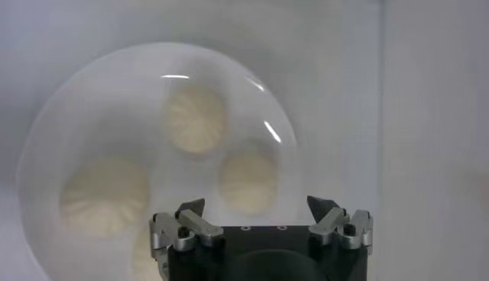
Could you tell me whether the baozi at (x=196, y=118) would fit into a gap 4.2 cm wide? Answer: No.
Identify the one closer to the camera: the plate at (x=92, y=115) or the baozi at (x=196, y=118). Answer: The plate.
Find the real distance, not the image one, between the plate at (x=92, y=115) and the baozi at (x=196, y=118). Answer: 113 mm.
